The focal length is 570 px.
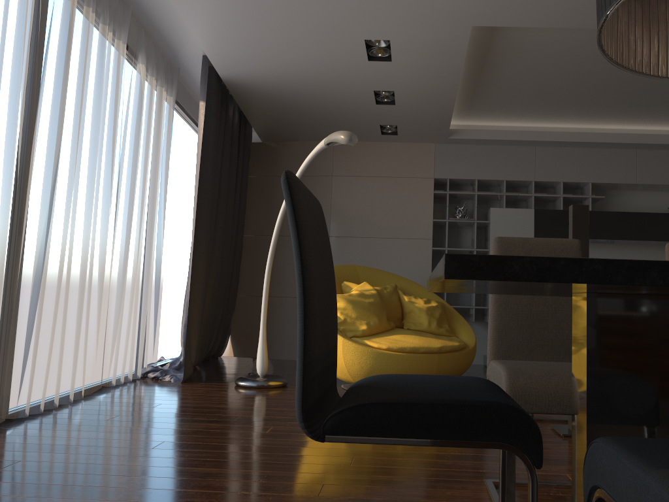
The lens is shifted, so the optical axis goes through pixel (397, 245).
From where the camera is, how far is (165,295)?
5383 mm

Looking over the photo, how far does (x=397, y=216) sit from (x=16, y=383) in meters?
4.18

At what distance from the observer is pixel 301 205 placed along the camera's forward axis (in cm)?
124

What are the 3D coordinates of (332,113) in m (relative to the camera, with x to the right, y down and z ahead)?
(-0.63, -1.29, 5.63)

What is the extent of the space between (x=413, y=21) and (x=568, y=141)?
3.14 metres

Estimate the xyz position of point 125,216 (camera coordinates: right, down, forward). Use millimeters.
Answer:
(-1971, -212, 4165)

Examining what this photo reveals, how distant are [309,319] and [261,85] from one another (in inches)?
164

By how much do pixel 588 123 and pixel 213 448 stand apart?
518cm

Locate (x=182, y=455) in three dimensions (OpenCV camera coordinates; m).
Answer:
(-0.92, 0.90, 2.45)

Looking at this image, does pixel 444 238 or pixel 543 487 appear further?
pixel 444 238

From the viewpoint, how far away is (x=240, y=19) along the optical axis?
3.79m

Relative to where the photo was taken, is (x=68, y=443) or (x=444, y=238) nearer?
(x=68, y=443)

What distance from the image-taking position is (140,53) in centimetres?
434

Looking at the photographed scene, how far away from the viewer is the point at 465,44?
4.04 metres

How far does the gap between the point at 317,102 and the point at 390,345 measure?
2.49m

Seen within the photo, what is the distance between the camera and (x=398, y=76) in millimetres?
4643

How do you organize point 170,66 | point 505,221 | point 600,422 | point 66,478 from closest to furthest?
point 600,422, point 66,478, point 170,66, point 505,221

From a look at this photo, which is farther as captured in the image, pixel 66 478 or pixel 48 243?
pixel 48 243

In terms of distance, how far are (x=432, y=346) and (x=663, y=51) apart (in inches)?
116

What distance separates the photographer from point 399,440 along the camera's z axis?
1162 millimetres

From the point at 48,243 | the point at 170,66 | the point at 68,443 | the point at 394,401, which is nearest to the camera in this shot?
the point at 394,401

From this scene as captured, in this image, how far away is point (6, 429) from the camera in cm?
280

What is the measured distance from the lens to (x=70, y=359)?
11.3 feet
